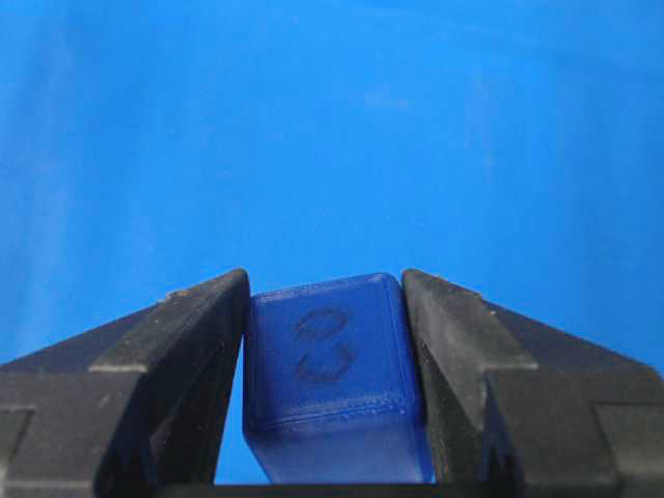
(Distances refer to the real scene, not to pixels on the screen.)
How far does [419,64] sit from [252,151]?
12.1 centimetres

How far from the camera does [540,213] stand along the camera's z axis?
0.394m

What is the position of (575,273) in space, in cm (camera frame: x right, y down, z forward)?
(14.2, 0.9, 38.6)

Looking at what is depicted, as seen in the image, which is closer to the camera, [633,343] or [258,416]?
[258,416]

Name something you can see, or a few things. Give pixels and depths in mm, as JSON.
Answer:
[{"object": "block", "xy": [327, 363], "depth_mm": 130}]

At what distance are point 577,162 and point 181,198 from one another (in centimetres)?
23.6

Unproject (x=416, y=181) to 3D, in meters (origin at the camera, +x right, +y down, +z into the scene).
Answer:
(0.052, -0.045, 0.389)

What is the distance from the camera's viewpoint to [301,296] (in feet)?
0.463

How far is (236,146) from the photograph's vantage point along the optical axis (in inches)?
14.83

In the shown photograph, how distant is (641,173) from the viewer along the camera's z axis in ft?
1.349

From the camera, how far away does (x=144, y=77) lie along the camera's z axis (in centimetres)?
37.9

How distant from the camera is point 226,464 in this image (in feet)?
1.052

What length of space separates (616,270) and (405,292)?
11.28 inches

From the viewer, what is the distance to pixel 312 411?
0.123 metres

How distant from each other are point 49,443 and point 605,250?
0.371 meters

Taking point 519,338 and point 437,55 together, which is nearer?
point 519,338

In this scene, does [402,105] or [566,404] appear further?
[402,105]

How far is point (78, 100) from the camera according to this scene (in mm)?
366
